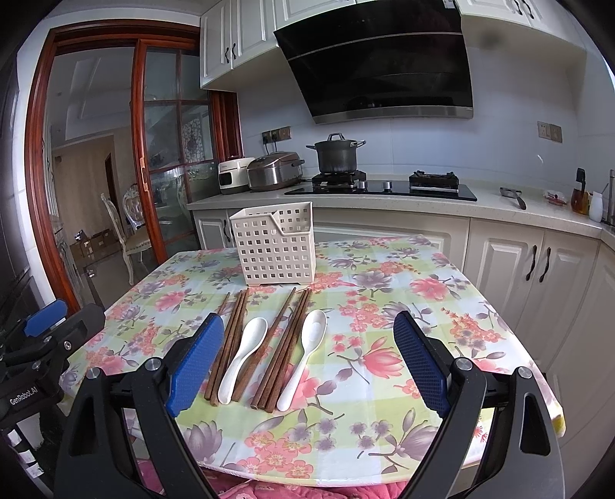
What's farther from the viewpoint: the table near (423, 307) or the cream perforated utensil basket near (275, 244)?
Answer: Farther: the cream perforated utensil basket
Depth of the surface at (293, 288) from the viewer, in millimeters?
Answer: Roughly 444 millimeters.
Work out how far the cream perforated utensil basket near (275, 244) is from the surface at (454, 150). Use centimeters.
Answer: I get 113.5 centimeters.
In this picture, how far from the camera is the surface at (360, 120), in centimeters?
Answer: It's roughly 120.0 centimeters from the lens.
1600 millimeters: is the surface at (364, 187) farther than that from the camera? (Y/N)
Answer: N.
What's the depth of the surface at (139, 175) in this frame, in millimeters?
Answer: About 1150 millimeters.
